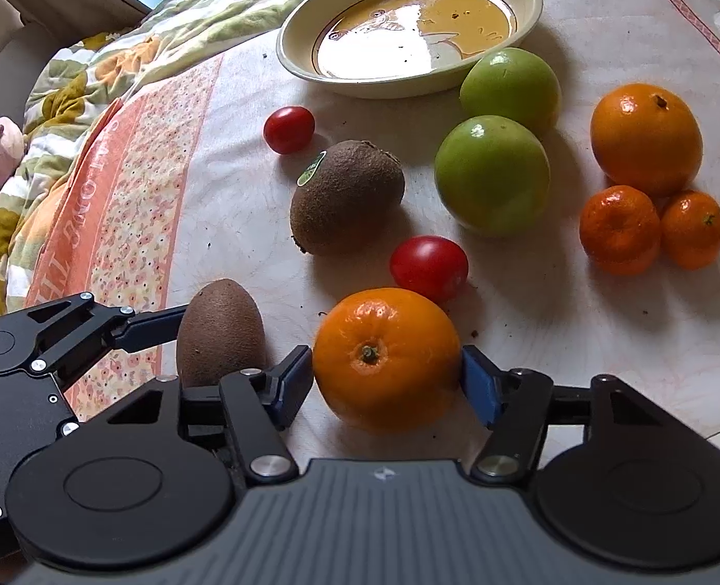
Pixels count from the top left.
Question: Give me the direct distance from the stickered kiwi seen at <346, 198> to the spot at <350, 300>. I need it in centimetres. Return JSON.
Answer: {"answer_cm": 5.8}

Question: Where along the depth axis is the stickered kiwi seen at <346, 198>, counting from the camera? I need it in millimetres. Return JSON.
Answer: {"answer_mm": 172}

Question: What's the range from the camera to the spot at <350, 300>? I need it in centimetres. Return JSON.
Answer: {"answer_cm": 13.5}

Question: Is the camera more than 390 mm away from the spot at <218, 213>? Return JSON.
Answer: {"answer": false}

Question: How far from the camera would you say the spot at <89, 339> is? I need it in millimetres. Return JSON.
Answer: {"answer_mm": 145}

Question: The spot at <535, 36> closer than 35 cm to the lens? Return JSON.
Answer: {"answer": true}

